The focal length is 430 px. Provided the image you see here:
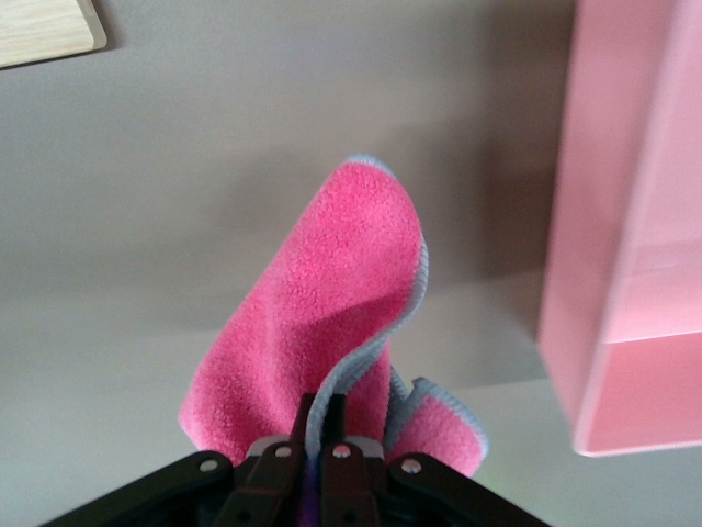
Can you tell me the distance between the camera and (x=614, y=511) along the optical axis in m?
0.568

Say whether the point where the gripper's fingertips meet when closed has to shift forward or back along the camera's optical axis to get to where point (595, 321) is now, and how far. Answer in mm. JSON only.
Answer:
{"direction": "forward", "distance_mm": 97}

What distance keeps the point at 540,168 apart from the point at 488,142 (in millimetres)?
44

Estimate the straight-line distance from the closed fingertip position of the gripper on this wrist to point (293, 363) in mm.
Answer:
25

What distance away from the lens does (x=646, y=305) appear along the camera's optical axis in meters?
0.366

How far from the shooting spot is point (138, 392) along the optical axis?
0.407 m

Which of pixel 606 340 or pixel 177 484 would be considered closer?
pixel 177 484

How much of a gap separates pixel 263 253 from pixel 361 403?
194 mm

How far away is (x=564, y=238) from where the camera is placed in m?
0.298

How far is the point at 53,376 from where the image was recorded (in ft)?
1.283

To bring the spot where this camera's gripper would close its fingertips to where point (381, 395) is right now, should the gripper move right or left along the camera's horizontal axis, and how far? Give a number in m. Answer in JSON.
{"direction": "right", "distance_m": 0.021}

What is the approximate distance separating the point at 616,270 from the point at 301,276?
0.566 ft

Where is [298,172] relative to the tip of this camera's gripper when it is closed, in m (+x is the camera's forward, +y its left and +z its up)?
(0.128, 0.027, 0.123)

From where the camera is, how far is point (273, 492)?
0.309ft

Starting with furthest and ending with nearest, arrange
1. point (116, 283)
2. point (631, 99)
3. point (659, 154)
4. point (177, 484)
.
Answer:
point (116, 283)
point (659, 154)
point (631, 99)
point (177, 484)

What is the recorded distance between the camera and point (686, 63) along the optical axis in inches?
10.19

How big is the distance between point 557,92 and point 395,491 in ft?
0.853

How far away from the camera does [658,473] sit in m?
0.521

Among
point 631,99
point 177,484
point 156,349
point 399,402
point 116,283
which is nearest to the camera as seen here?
point 177,484

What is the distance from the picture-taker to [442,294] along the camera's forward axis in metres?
0.354

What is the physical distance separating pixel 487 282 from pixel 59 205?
32.7cm

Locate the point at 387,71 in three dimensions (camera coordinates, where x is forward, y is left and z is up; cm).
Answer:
(25.8, -2.1, 11.8)

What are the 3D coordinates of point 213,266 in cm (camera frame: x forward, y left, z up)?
(33.1, 10.9, -0.1)

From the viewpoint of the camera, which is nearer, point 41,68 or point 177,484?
point 177,484

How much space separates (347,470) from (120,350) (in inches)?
13.36

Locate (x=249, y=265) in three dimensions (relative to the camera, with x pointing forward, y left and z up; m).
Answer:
(0.331, 0.081, 0.000)

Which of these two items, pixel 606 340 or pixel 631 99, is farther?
pixel 606 340
